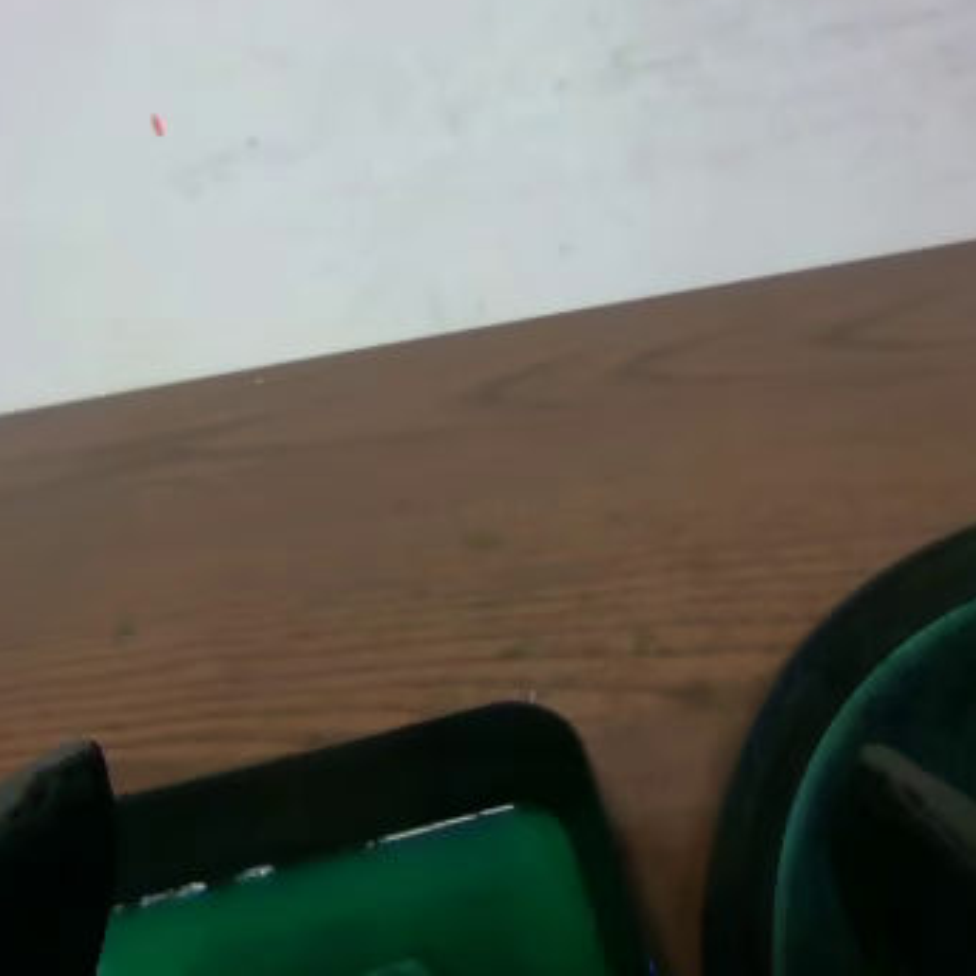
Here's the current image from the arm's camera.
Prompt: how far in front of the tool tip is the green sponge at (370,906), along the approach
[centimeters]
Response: 11.6 centimeters

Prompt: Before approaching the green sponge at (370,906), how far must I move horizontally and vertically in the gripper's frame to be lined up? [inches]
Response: 1.2 inches to the left; 6.5 inches down

